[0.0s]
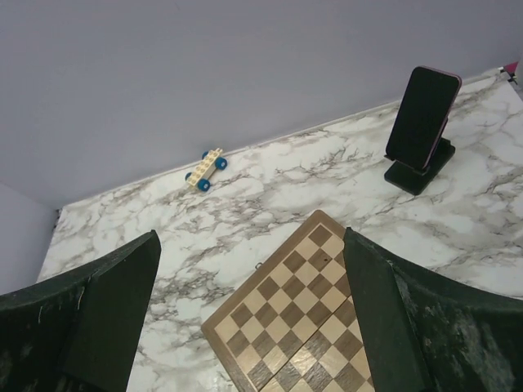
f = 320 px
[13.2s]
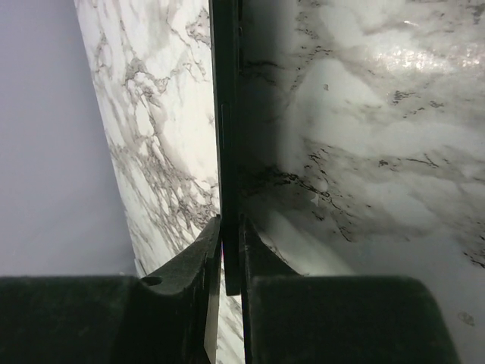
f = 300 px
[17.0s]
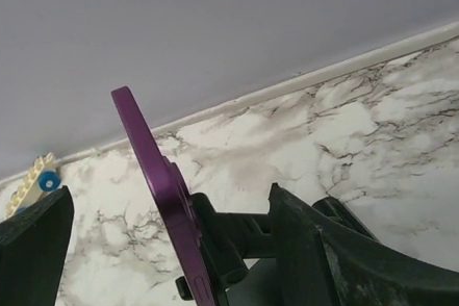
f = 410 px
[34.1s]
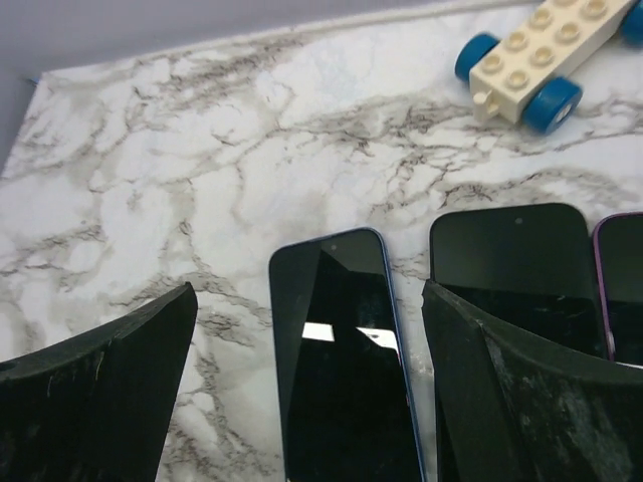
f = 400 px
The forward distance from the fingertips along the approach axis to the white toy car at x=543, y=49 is 111 mm.
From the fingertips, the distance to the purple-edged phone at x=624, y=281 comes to 138 mm.
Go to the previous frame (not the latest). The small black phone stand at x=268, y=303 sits 143 mm from the gripper's fingertips.
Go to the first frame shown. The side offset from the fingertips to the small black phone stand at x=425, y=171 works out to 264 mm right.
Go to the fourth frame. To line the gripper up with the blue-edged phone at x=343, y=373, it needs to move 16 mm right.
